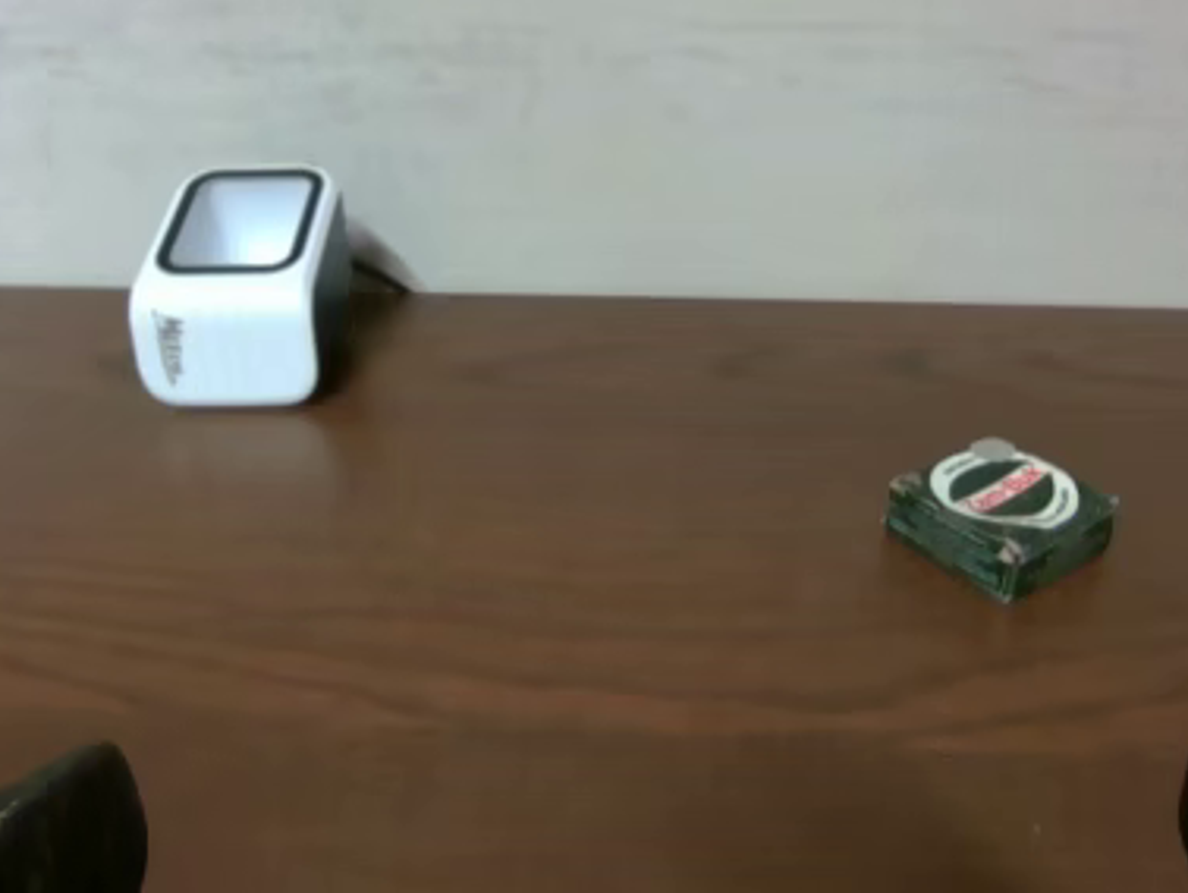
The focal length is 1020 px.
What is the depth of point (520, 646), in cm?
35.9
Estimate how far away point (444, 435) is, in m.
0.486
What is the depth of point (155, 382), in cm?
49.6
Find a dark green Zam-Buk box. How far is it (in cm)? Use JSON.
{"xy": [997, 514], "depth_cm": 38.4}
